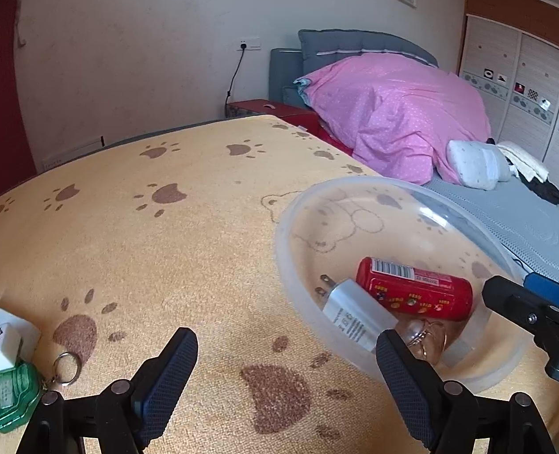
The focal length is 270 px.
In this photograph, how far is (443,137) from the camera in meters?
1.053

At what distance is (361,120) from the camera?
1191 mm

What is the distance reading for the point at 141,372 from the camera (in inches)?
2.89

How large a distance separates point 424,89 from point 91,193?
1437 mm

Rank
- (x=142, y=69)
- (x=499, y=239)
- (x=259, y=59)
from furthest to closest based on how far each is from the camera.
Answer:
(x=259, y=59) → (x=142, y=69) → (x=499, y=239)

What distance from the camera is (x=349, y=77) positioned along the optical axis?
134.3cm

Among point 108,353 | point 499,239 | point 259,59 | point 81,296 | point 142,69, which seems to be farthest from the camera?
point 259,59

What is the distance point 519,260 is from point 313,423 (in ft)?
3.417

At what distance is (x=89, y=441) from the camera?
0.297ft

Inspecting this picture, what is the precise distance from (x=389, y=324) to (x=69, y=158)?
1.706 meters

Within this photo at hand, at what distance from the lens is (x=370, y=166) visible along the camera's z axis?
1.208 meters

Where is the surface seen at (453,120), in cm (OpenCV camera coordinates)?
(87.6, -57.2, 111.2)

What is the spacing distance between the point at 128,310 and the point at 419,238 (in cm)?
27.1

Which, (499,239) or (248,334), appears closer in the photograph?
(248,334)

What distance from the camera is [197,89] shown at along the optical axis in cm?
143.2

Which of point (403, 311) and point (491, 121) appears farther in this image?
point (491, 121)

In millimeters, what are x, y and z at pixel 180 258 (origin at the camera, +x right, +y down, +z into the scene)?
(-80, 25, 210)

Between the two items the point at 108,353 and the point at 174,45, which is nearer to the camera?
the point at 108,353

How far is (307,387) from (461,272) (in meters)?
0.189

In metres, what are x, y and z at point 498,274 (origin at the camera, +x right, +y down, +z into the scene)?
(0.224, 0.041, 0.210)

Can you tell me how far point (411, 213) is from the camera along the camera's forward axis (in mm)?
288

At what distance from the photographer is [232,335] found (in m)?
0.161

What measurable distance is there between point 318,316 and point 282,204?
15.8 centimetres
